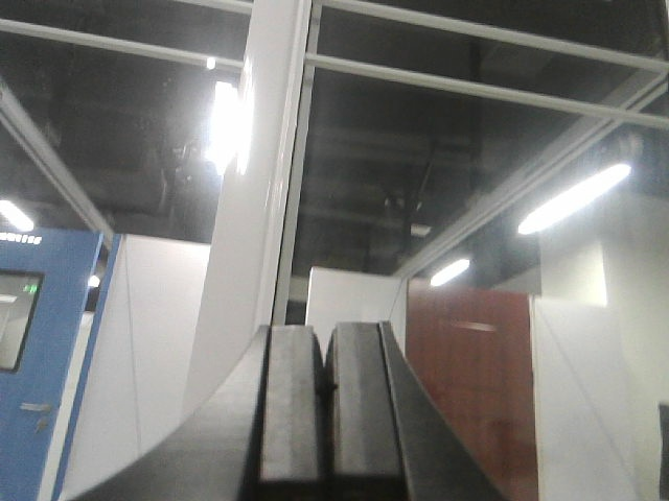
Please tell me the depth of pixel 281,41 as seen from the camera. Measure in cm. Around 64.5 centimetres.
Please tell me the depth of pixel 248,203 as seen from the camera. Measure in cm. Around 56.7 centimetres.
Please tell me the depth of pixel 352,358 as seen from the camera. Measure in cm. Around 9.6 centimetres.
Please tell me the depth of pixel 249,204 as seen from the camera. Measure in cm. Around 56.7 centimetres.
Please tell me the depth of pixel 227,252 as seen from the camera. Measure in cm. Around 54.9 centimetres.
